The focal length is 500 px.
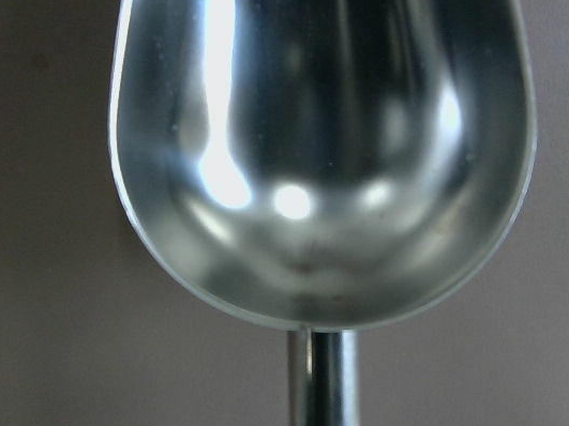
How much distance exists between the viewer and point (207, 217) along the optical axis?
126mm

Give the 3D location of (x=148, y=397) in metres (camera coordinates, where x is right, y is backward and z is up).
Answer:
(-0.053, -0.195, -0.072)

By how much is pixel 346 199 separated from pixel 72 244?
99 millimetres

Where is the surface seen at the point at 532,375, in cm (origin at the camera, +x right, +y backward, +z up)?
(10.4, -21.2, -6.8)

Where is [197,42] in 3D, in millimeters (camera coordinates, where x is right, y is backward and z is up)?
(-22, -126, 44)

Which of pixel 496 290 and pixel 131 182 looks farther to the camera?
pixel 496 290

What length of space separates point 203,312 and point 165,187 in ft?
0.25

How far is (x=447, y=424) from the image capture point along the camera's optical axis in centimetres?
21.7

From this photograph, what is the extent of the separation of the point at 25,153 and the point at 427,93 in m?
0.12

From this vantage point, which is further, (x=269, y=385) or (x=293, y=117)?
(x=269, y=385)

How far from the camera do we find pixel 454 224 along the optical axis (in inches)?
5.16

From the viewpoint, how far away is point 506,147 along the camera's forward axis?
137mm

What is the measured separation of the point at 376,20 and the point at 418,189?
4.7 cm

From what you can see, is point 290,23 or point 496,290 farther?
point 496,290

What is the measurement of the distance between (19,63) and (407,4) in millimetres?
115

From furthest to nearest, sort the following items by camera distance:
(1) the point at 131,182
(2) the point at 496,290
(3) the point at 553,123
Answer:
(2) the point at 496,290
(3) the point at 553,123
(1) the point at 131,182

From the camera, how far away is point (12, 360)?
0.18 m

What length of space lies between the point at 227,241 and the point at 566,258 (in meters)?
0.14

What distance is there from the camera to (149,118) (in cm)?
12.2

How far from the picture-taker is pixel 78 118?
0.15 meters

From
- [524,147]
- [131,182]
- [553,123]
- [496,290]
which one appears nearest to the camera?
[131,182]

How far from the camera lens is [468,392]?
21.2 cm

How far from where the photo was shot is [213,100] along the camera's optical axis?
0.13 m
